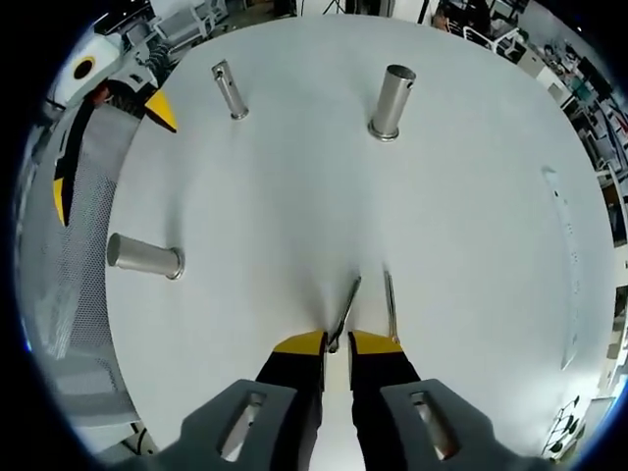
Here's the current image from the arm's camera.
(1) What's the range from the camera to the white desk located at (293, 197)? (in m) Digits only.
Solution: 0.143
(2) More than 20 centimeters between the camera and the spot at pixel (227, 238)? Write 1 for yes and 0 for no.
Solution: 0
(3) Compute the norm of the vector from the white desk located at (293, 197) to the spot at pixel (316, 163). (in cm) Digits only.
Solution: 3.2
